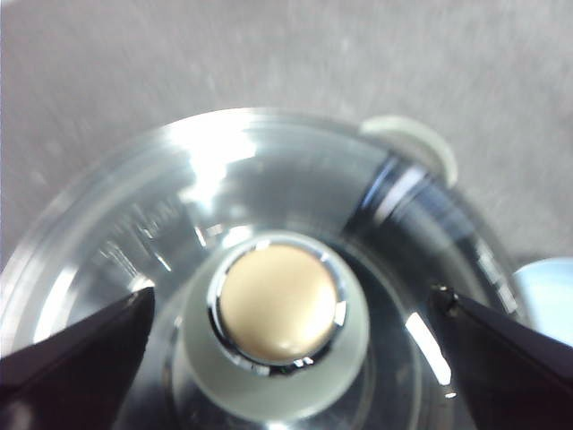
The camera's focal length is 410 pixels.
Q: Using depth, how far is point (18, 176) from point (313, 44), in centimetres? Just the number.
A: 32.8
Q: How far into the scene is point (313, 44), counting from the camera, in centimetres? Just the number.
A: 46.2
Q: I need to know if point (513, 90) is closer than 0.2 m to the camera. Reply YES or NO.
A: NO
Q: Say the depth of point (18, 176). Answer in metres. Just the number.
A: 0.367
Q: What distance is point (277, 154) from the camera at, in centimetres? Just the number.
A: 23.1
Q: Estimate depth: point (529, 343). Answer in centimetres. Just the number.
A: 9.1
